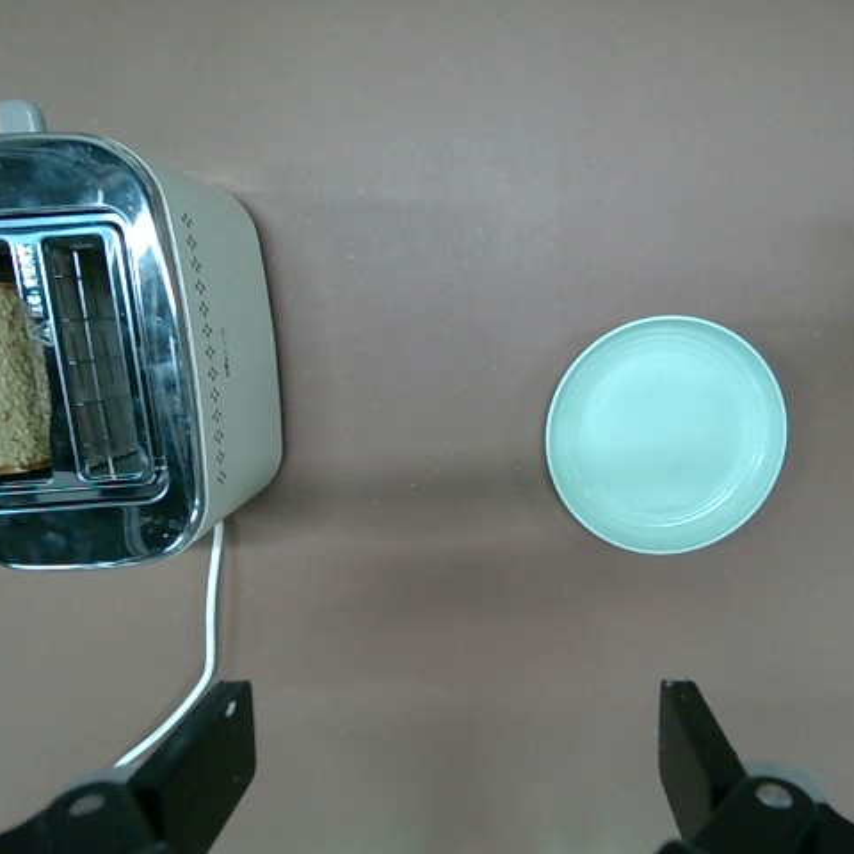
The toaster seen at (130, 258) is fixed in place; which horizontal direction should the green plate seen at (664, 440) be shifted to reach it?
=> left
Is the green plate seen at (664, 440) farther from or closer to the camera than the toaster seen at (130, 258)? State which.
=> farther
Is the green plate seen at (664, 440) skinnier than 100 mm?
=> no
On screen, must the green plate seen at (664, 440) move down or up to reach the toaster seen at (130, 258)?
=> up
